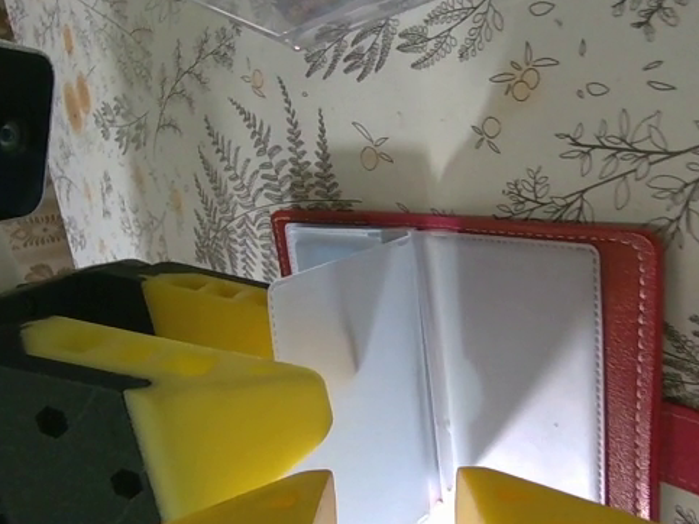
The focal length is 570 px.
Prompt: So how far is the spot at pixel column 175, row 35 from the spot at pixel column 28, row 97? Give it in m. A rough figure will do. Number only.
Response: 0.15

Prompt: is the spot at pixel column 28, row 97 closer than 0.1 m to the camera
Response: no

Prompt: Between the spot at pixel column 175, row 35 and the spot at pixel column 359, row 374, which is nearer the lens?
Response: spot at pixel column 359, row 374

Prompt: Checking: how far is the spot at pixel column 504, row 503 from my camera right now? Give it in m. A rough figure will do. Number only.
Response: 0.07

Prompt: distance the spot at pixel column 675, row 264 and the spot at pixel column 504, row 503
Give it in m. A rough figure will do. Number only.
Response: 0.07

